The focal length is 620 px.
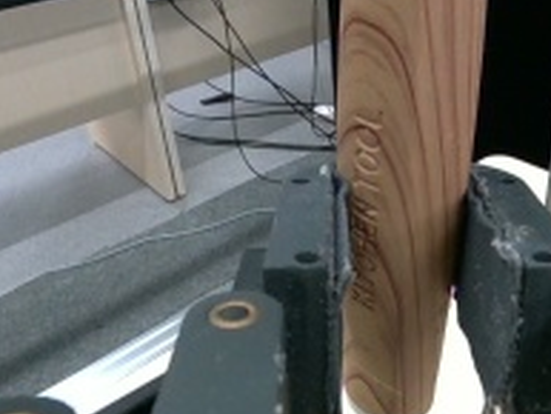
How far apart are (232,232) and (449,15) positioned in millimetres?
1445

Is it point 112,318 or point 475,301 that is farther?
point 112,318

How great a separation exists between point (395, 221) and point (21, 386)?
1233 millimetres

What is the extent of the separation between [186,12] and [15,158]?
0.77 m

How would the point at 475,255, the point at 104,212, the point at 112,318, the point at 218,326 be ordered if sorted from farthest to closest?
the point at 104,212 → the point at 112,318 → the point at 475,255 → the point at 218,326

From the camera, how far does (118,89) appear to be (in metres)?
1.45

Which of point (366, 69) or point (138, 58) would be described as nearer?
point (366, 69)

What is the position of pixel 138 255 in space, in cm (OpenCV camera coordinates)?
(-30.7, 10.9, 146.9)

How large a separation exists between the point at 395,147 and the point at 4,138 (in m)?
1.38

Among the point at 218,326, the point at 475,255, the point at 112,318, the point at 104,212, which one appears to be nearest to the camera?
the point at 218,326

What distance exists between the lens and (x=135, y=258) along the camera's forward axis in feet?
4.80

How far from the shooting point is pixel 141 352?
49.9 centimetres

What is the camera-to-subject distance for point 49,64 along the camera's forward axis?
132.8cm

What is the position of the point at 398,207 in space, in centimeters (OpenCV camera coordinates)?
(1.9, 0.0, 9.3)

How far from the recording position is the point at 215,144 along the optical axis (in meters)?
1.88

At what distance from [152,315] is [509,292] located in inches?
50.46

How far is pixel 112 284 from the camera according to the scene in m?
1.40

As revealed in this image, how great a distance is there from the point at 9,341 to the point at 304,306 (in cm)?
133.6

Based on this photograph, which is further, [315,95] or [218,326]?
[315,95]

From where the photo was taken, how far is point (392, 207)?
0.09m

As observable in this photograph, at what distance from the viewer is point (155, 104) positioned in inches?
59.56

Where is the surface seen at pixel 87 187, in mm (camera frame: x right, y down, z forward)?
(-501, -57, 1736)

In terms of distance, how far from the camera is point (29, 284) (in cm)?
141.7
